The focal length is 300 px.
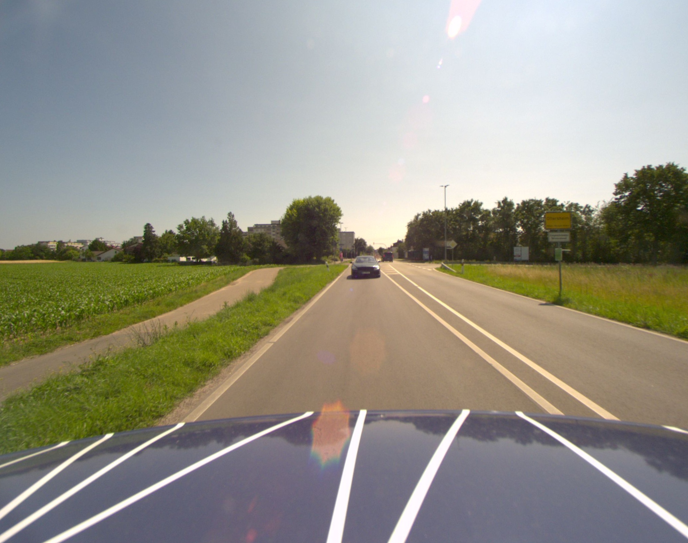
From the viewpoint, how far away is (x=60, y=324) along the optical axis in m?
9.75

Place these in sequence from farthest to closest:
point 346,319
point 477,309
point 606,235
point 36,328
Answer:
point 606,235 → point 36,328 → point 477,309 → point 346,319

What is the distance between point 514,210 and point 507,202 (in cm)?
346

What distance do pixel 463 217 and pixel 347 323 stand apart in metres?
55.3

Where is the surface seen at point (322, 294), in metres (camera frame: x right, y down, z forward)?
(-0.90, 0.97, 13.11)

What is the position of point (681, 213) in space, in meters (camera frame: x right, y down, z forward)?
(43.68, -7.46, 36.17)

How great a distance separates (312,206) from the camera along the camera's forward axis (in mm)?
59307

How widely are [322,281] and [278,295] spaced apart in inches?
150

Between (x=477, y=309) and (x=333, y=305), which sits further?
(x=333, y=305)

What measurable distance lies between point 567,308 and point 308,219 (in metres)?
54.4

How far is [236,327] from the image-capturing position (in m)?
6.83

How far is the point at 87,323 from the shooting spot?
10.4 meters

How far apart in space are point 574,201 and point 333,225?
156 feet

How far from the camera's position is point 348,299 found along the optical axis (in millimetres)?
11404

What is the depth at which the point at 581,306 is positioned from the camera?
844 centimetres

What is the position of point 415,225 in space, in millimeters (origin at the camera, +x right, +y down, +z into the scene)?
(15306, -9836, 63810)

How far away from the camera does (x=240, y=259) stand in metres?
77.1

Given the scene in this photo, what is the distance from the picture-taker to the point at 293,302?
32.1ft

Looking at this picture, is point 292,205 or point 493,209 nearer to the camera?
point 493,209

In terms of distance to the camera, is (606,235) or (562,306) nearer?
(562,306)

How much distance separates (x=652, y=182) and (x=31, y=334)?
190 feet

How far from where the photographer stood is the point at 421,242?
62.3 metres

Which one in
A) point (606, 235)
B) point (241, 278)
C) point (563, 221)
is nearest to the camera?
point (563, 221)
